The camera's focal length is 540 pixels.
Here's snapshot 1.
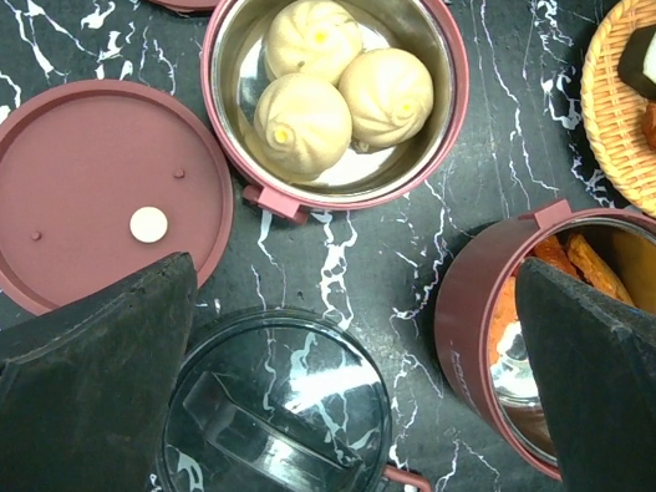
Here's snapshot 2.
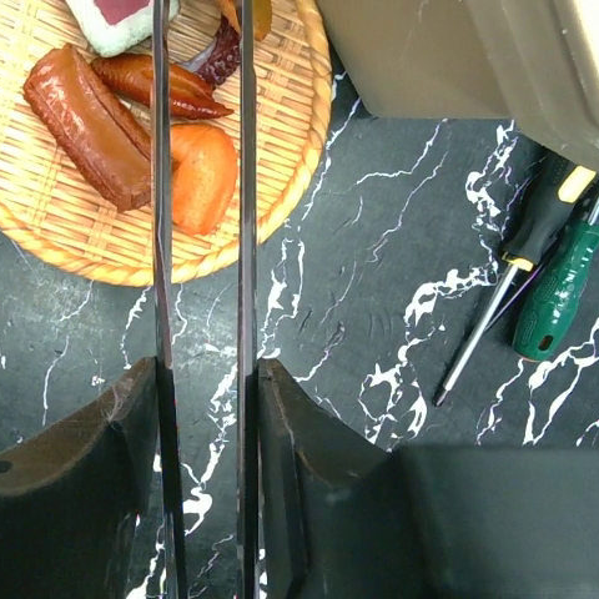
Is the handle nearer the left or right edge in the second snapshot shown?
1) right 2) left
1)
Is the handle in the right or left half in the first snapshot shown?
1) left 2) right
2)
